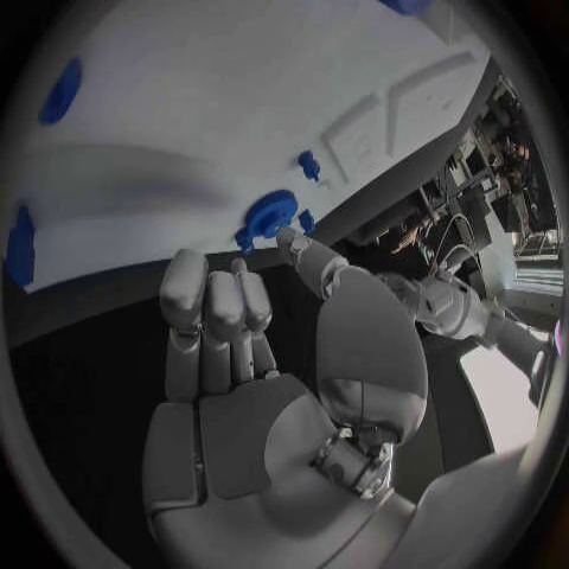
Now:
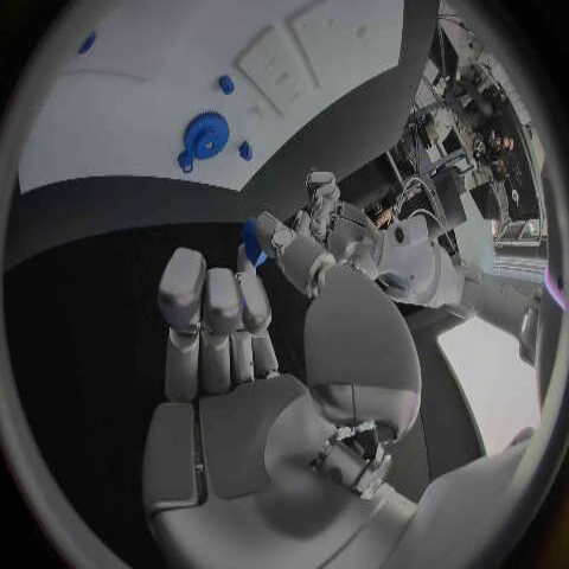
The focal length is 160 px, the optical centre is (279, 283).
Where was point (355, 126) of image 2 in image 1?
[403, 176]
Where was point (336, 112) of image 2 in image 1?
[392, 170]
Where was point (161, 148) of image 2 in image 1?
[219, 229]
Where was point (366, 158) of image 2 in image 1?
[403, 195]
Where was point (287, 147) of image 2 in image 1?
[342, 206]
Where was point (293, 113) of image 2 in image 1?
[359, 180]
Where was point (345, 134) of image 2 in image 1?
[393, 184]
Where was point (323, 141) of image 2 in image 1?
[372, 195]
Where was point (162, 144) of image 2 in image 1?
[221, 224]
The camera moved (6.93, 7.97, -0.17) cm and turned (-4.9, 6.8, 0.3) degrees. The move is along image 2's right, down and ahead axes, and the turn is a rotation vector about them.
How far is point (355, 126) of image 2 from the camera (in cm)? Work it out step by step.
Same point in image 1: (403, 176)
Lens distortion: too large to triangulate
Depth by eye ≈ 28.7 cm
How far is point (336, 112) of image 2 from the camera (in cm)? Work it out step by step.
Same point in image 1: (392, 170)
Lens distortion: too large to triangulate
Depth by eye ≈ 22.9 cm
